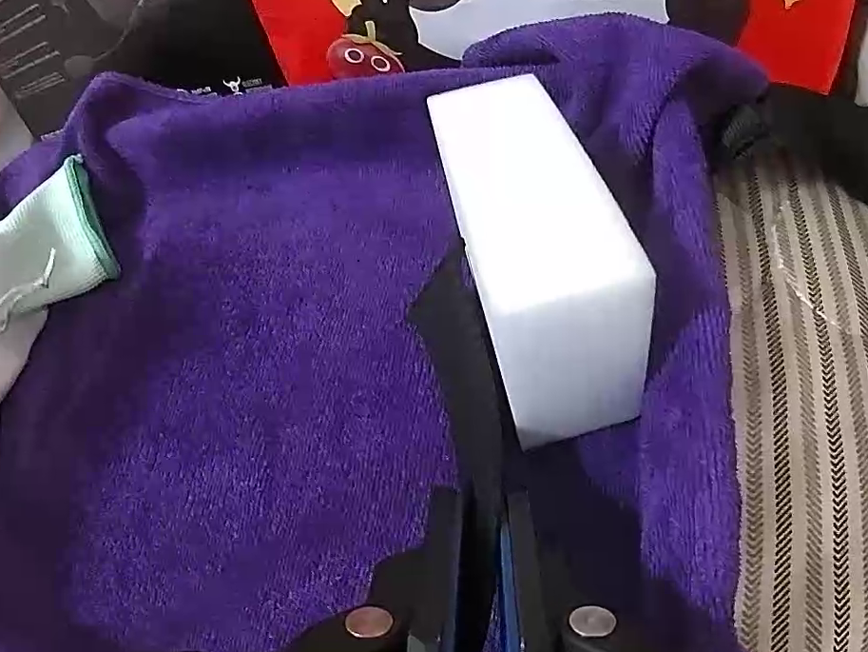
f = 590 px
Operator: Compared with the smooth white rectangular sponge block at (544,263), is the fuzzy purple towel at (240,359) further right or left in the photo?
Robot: left
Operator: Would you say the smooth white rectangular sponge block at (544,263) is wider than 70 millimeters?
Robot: no
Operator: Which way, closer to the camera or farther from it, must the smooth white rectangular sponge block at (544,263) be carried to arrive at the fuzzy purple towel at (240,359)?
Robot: farther
